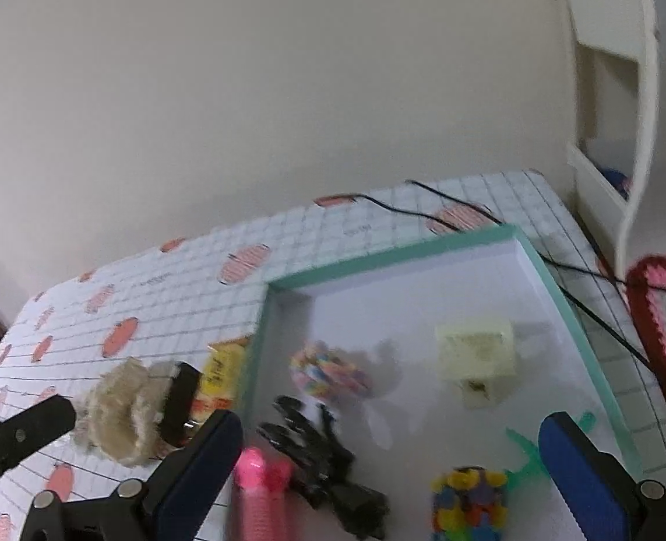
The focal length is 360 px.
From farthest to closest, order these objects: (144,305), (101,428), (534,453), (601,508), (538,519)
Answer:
(144,305), (101,428), (534,453), (538,519), (601,508)

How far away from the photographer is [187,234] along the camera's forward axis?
0.609 m

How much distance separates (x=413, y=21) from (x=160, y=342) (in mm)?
486

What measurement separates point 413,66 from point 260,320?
366 millimetres

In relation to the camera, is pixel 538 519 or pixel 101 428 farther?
pixel 101 428

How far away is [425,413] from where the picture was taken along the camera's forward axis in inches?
8.13

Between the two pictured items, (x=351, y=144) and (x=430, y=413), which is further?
(x=351, y=144)

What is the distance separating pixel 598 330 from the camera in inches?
8.07

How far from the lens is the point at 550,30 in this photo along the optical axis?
1.074 feet

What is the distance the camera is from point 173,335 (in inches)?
14.45

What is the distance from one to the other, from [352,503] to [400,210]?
12.40 inches

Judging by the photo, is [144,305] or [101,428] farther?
[144,305]

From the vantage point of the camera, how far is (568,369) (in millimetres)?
189

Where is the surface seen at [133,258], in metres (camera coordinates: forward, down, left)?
(0.591, -0.031, 0.371)

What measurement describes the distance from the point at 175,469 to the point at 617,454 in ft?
0.689

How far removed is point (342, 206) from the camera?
45.3 centimetres

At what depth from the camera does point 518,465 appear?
0.159 meters

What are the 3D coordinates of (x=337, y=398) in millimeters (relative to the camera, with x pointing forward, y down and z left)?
(237, 88, -2)

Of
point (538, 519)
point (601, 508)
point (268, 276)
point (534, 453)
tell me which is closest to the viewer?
point (601, 508)

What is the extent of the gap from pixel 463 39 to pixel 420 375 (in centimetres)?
41.0

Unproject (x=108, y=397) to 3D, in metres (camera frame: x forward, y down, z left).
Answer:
(0.262, 0.104, 0.206)

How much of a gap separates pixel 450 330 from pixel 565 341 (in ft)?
0.270

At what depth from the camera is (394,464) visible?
18.8 centimetres
